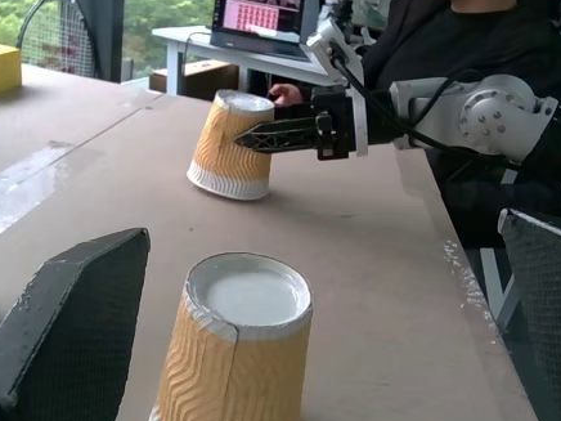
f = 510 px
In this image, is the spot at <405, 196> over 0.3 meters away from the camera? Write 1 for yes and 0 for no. 1
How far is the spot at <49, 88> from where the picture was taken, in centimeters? approximately 70 centimeters
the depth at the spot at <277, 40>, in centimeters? approximately 158 centimeters
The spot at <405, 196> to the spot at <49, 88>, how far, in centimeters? approximately 50 centimeters
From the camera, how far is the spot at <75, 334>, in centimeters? approximately 7 centimeters
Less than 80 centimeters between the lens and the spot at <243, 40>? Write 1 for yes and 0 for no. 0
